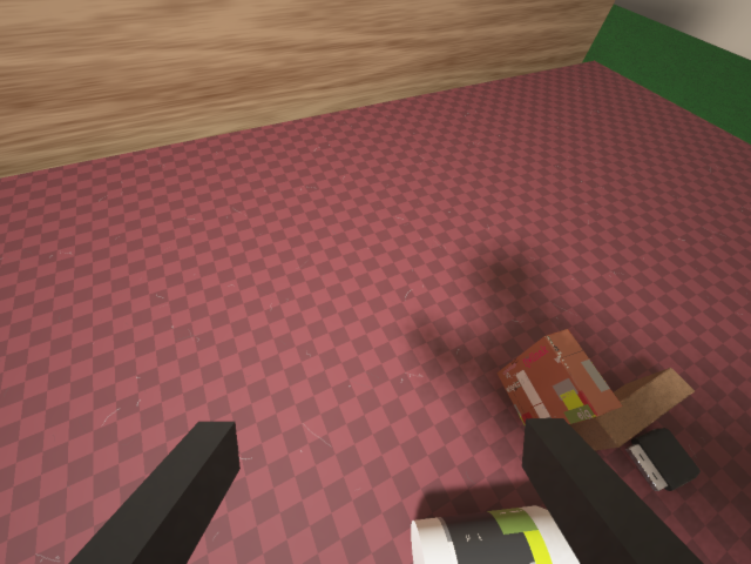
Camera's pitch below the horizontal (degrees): 57
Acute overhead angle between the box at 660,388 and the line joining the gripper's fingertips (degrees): 26
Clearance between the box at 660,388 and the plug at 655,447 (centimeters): 1.2
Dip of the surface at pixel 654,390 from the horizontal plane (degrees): 0
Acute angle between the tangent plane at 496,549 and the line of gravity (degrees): 69
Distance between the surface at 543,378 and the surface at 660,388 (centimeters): 9.1
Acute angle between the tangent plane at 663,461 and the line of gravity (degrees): 89
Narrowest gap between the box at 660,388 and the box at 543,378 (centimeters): 0.7
